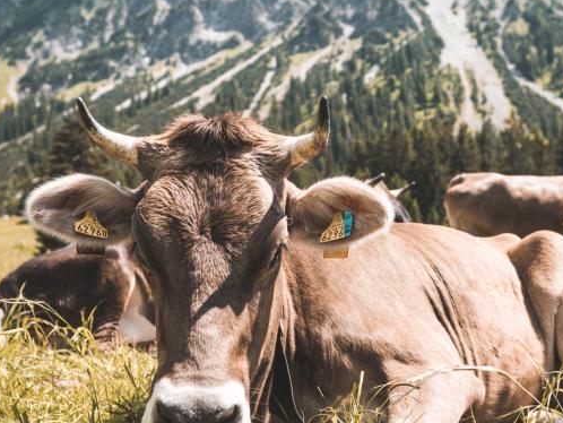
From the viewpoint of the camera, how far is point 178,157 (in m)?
3.04

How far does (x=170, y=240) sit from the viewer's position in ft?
8.83

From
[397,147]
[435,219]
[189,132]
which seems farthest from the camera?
[397,147]

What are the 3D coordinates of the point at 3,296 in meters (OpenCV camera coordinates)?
(-3.52, 1.09, 6.98)

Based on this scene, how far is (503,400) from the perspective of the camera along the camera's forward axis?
3.85m

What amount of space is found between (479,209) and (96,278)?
12790 mm

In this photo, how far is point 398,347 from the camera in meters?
3.43

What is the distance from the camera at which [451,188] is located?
691 inches

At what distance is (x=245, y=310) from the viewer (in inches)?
105

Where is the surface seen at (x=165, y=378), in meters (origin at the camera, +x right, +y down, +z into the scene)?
(-0.50, 0.73, 2.34)

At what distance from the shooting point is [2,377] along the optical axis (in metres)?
3.95

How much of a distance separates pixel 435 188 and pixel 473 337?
62.6 metres

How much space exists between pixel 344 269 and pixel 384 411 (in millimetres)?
1059

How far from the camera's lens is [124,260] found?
701 cm

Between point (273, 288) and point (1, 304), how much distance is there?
17.0ft

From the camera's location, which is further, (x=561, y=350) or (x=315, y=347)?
(x=561, y=350)

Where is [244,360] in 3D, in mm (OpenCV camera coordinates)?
(-183, 743, 2663)

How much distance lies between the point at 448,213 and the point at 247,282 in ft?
53.2

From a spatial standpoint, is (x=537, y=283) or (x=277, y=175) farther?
(x=537, y=283)

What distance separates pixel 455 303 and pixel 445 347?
0.64 metres

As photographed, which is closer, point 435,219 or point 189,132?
point 189,132

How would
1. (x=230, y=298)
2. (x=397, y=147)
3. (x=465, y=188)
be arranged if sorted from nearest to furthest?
(x=230, y=298)
(x=465, y=188)
(x=397, y=147)

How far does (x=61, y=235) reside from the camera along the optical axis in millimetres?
3515
